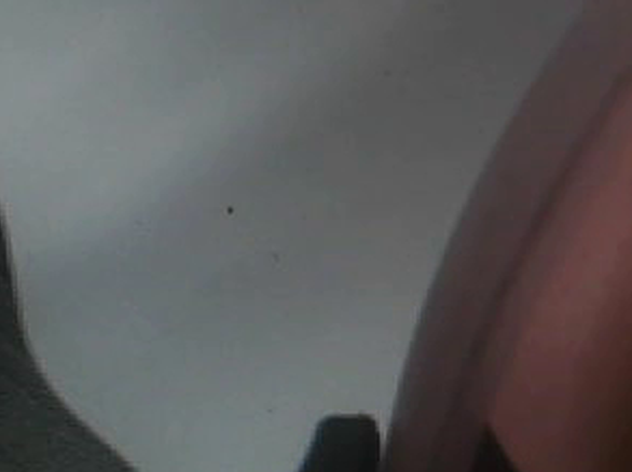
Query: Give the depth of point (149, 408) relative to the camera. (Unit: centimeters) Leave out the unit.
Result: 24.2
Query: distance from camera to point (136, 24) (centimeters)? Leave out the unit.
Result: 20.9
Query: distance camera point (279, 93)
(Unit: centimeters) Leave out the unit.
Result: 22.1
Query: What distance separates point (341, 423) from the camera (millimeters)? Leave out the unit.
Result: 114
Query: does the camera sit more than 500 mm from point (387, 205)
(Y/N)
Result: N.
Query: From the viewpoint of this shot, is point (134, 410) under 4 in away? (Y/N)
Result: N.
